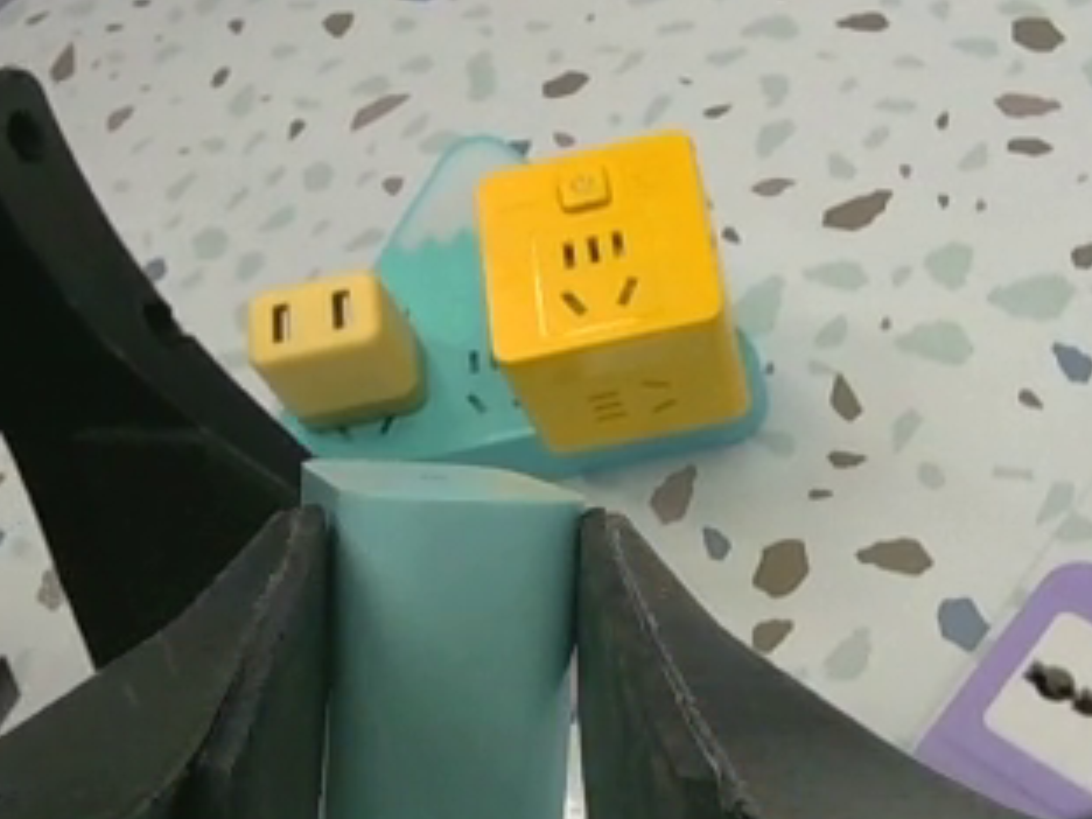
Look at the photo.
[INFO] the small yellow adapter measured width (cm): 4.5
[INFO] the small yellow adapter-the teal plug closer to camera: teal plug
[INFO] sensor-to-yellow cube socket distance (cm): 34.1
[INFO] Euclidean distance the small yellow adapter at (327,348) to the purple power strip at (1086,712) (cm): 20.6
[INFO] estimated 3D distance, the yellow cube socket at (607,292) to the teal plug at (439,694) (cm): 22.3
